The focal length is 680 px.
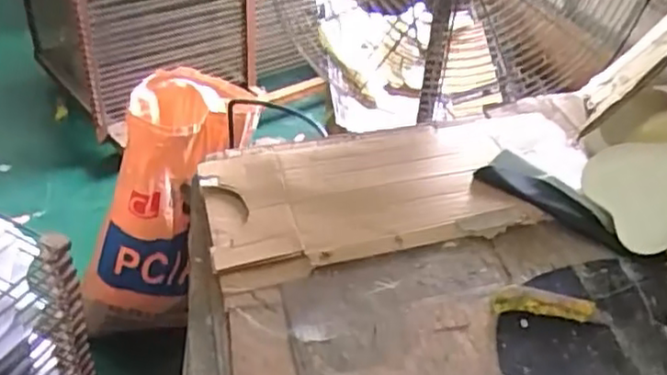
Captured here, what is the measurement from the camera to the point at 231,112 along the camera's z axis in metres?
1.57

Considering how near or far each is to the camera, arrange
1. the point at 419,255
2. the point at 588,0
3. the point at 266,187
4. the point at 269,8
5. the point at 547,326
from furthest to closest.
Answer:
1. the point at 269,8
2. the point at 588,0
3. the point at 266,187
4. the point at 419,255
5. the point at 547,326

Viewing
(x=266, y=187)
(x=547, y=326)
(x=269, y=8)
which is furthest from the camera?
(x=269, y=8)

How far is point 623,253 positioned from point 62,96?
2283 mm

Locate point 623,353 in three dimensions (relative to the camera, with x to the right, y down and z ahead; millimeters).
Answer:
(356, 204, 834)

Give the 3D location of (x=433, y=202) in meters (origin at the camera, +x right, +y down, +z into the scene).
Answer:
(0.148, 0.023, 1.009)

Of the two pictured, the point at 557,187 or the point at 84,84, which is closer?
the point at 557,187

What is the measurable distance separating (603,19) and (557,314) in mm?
729

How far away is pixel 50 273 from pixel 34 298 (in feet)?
0.22

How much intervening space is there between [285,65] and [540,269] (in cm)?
185.3

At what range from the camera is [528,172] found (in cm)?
101.4

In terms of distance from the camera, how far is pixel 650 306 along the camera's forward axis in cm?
89.0

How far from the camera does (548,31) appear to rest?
4.146ft

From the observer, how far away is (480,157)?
1.12 m

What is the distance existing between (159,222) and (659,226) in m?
1.03

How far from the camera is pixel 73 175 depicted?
2.37m

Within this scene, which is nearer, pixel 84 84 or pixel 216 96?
pixel 216 96

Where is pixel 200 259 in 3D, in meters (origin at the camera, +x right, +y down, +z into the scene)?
(-0.191, 0.104, 0.979)

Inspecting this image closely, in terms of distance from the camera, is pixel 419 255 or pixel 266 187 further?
pixel 266 187

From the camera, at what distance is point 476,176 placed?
3.421ft

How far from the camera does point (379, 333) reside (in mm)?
852

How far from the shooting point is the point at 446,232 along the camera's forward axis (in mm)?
968

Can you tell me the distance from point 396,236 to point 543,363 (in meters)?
0.26
